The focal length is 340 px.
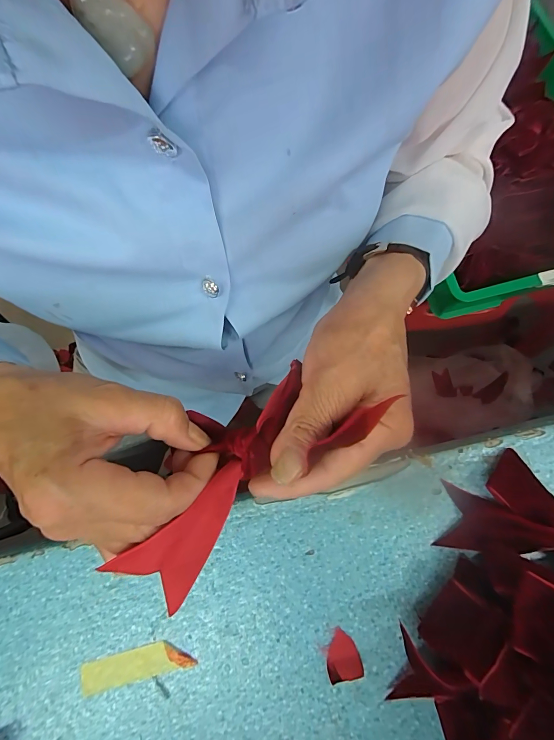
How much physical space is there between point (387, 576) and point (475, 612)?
0.052 m

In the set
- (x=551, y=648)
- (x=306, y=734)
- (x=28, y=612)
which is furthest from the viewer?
(x=28, y=612)

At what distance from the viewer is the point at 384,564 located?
231mm

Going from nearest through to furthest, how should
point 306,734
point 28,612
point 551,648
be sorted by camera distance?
point 551,648 < point 306,734 < point 28,612

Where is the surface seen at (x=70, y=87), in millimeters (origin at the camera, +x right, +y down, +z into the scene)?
(-64, -88, 105)

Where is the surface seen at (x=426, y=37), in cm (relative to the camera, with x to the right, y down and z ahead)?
(5.9, -13.2, 13.4)

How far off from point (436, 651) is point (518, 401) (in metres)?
0.718

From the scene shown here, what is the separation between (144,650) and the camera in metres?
0.221

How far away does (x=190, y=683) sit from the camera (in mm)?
215

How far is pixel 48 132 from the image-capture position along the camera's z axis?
138mm

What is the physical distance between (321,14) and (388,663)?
13.39 inches

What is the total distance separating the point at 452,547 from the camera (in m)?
0.231

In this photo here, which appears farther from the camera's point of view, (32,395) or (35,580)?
(35,580)

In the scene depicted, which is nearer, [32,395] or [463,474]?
[32,395]

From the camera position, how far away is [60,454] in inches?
5.25

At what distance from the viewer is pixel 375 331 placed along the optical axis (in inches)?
6.68

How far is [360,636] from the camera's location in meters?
0.220

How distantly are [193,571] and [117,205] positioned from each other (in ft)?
0.592

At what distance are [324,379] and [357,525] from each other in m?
0.131

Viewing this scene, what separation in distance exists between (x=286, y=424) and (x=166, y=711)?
203 mm

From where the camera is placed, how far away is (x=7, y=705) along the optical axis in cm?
21.3

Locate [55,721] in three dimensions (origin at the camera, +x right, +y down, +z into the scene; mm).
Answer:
(-137, 218, 210)

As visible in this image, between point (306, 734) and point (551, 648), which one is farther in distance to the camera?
point (306, 734)
